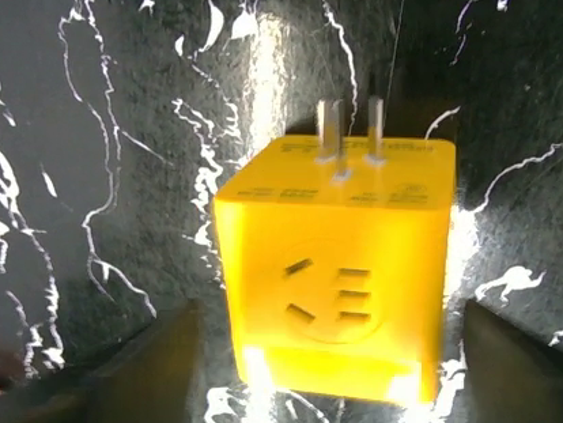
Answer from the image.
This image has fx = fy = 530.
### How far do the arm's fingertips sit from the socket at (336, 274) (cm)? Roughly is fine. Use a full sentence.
From the end effector fingertips to the socket at (336, 274) it is 2 cm.

